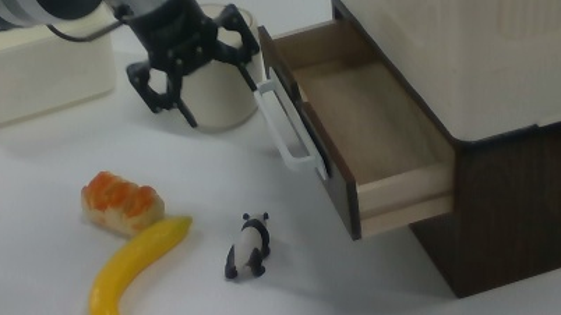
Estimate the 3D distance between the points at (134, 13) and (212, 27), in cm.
10.2
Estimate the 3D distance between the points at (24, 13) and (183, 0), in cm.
18.0
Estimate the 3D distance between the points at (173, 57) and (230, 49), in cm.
7.4
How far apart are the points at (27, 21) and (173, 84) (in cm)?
20.9
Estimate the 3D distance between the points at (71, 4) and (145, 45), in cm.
15.9
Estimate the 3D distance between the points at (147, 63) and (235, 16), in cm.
10.8
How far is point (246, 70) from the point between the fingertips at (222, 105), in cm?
5.4
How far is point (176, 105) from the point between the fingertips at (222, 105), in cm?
6.1
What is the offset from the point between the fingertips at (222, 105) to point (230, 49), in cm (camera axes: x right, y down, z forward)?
0.9, -6.3, -2.6
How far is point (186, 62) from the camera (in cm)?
91.9
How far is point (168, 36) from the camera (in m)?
0.869
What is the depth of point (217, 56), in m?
0.920
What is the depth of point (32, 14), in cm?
74.5
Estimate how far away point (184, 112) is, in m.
0.953
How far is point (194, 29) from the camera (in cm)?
87.9
